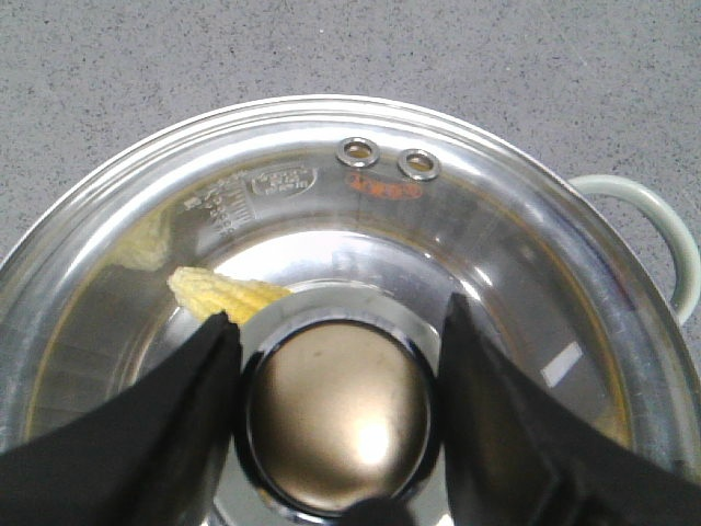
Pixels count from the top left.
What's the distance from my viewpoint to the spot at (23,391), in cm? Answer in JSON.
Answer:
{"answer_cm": 17.8}
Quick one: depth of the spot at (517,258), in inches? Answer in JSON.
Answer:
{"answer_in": 8.4}
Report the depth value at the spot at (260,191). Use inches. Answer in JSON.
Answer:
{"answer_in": 8.8}
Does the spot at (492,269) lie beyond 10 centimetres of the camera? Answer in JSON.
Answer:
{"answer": true}
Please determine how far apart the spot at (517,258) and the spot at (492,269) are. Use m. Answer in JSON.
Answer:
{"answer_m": 0.014}
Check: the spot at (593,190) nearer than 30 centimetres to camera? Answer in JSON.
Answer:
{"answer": true}
